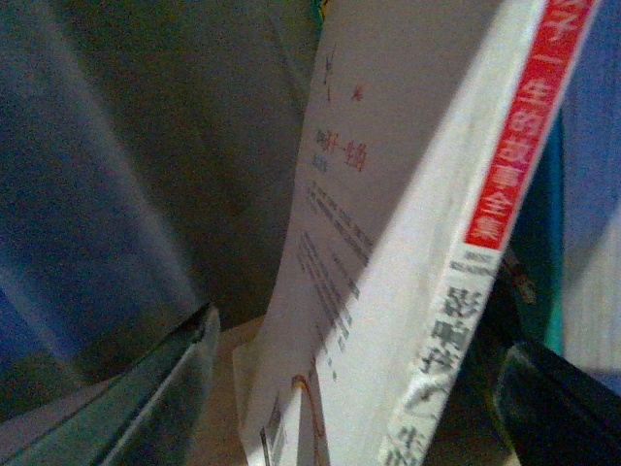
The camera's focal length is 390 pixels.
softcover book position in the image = [408, 252]
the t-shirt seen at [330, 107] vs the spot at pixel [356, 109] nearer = No t-shirt in view
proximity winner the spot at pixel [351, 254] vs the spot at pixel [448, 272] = spot at pixel [448, 272]
